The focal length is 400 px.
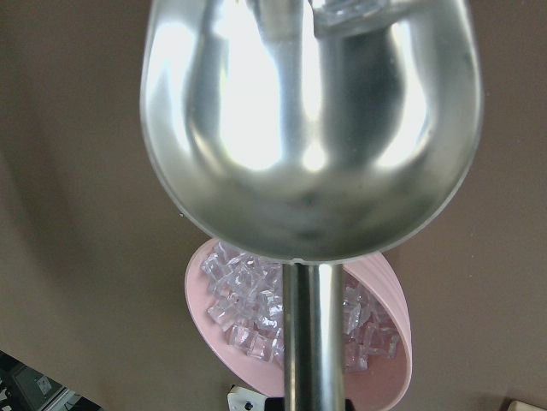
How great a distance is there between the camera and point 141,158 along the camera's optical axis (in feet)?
1.437

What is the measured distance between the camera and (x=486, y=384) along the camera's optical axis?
1.236 feet

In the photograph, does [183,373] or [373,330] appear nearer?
[373,330]

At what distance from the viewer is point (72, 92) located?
0.436m

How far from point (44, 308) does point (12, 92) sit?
462 mm

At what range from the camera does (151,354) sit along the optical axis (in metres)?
0.660

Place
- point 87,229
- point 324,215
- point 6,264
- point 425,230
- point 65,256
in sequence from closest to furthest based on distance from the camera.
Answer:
1. point 324,215
2. point 425,230
3. point 87,229
4. point 65,256
5. point 6,264

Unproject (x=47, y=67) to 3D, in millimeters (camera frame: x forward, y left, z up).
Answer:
(434, 250, 151)

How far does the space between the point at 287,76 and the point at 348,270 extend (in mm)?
149

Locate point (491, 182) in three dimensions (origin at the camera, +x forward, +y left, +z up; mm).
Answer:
(286, -157, 16)

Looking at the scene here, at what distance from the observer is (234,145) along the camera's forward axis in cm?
14.4

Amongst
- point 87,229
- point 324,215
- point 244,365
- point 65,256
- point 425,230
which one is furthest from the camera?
point 65,256

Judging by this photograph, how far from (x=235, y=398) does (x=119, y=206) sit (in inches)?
13.00

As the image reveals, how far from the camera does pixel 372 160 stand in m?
0.144

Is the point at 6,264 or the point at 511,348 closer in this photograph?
the point at 511,348

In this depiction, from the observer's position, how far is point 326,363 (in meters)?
0.102

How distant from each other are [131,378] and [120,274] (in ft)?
0.934

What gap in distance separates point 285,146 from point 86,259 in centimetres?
54.9

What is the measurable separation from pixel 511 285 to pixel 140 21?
386mm

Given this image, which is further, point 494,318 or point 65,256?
point 65,256

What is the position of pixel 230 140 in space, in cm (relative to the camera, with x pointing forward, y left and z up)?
(14.4, 1.6, 2.3)

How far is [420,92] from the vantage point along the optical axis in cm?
14.8

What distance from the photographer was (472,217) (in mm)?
304
